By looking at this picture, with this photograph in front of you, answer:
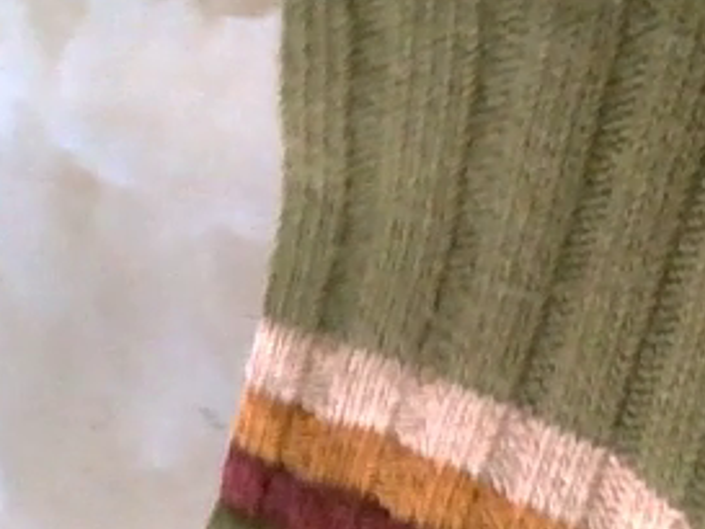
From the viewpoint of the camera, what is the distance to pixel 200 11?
0.147m

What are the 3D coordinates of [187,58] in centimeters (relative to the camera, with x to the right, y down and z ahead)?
(-2.2, -2.8, 14.9)

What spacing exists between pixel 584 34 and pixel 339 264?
4.0 centimetres

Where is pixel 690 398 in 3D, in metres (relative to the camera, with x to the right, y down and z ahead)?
(0.032, 0.013, 0.092)

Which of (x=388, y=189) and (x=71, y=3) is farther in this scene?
(x=71, y=3)

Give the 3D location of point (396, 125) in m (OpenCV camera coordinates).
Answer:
(0.005, -0.015, 0.114)

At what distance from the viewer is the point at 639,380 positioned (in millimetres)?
98

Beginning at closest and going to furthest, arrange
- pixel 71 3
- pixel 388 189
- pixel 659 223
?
pixel 659 223 < pixel 388 189 < pixel 71 3

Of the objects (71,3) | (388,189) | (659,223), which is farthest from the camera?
(71,3)

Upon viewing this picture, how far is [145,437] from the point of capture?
0.160m

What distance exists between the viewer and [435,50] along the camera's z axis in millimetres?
109

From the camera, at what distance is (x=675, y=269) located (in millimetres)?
95

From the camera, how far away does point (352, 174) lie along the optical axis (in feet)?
0.389

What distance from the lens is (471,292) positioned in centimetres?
11.1

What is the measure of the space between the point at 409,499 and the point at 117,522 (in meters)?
0.066

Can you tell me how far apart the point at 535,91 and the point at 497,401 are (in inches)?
1.31

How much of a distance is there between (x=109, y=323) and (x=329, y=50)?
0.066 meters

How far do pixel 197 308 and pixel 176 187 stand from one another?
1.7 cm

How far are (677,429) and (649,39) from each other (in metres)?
0.037

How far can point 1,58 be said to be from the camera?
17.4cm

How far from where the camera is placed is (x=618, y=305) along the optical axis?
0.325ft

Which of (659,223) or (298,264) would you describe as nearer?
(659,223)

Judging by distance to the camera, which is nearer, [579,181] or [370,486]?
[579,181]
